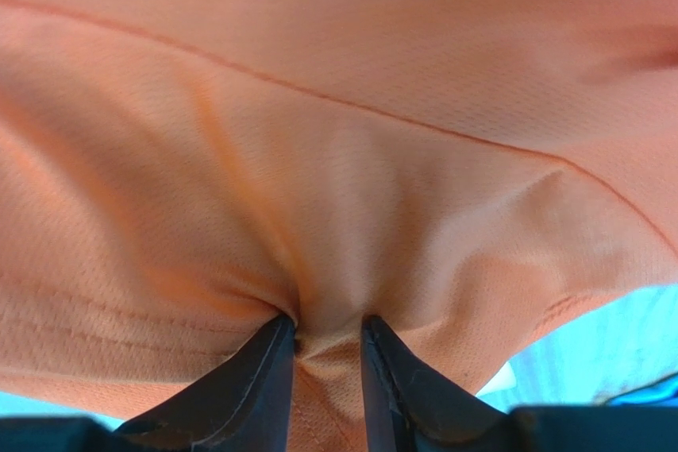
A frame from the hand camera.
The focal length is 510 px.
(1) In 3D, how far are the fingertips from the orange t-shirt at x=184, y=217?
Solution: 5.0 cm from the fingertips.
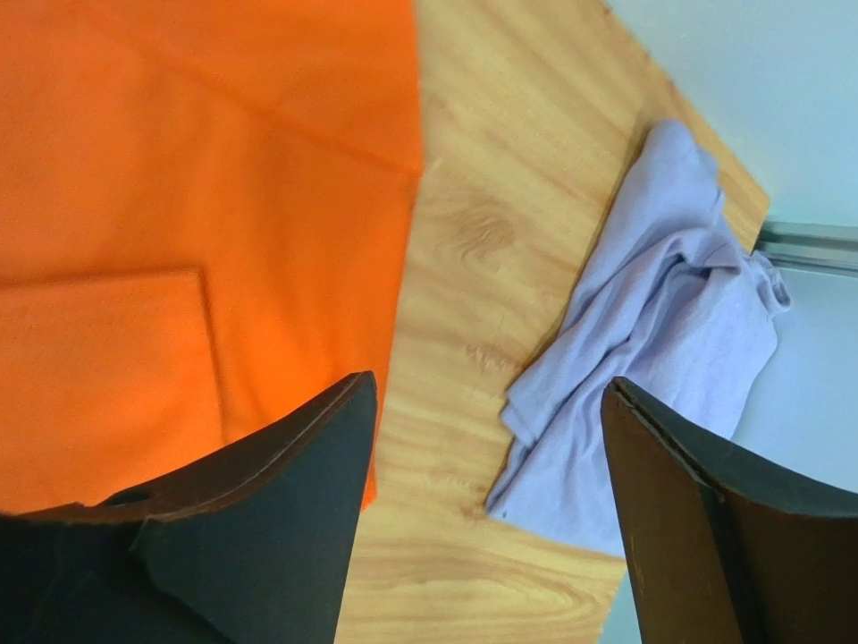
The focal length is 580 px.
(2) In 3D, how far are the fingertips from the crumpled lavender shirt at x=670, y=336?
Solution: 21.1 cm from the fingertips.
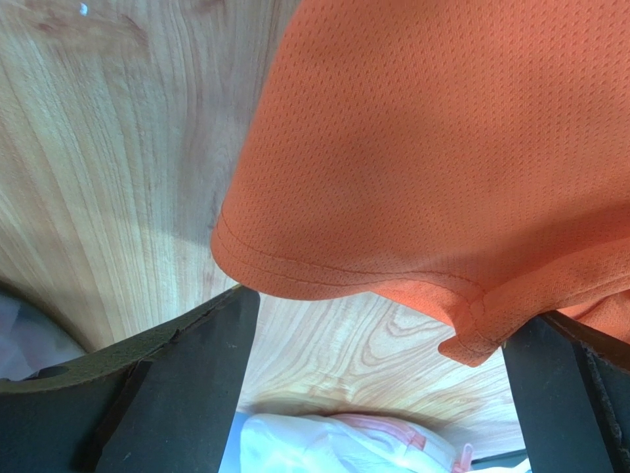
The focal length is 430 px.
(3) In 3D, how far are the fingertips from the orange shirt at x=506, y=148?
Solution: 7.2 cm from the fingertips.
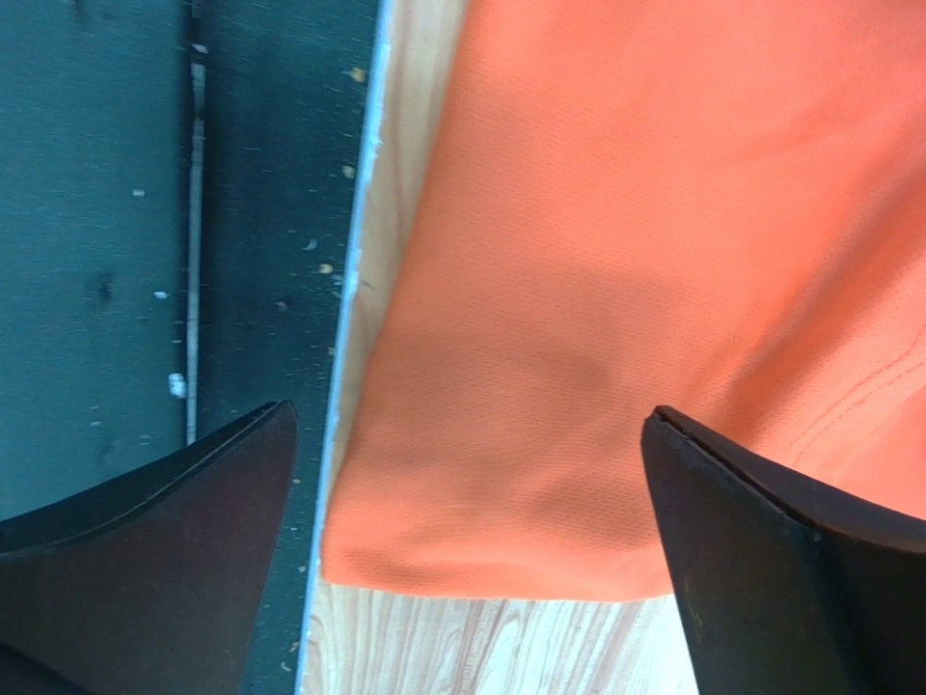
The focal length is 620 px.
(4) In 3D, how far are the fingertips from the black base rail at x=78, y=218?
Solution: 9.6 cm from the fingertips.
